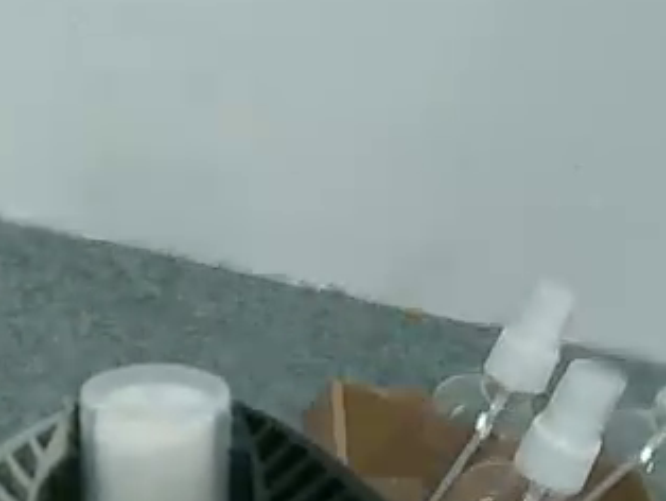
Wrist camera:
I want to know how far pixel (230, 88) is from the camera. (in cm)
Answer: 42.7 centimetres
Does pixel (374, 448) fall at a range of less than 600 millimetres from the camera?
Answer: Yes
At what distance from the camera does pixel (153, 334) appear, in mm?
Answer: 396 millimetres
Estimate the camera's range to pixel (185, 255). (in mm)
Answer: 468 millimetres
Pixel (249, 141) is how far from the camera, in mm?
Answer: 444 millimetres
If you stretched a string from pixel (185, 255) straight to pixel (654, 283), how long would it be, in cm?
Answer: 24.6 centimetres
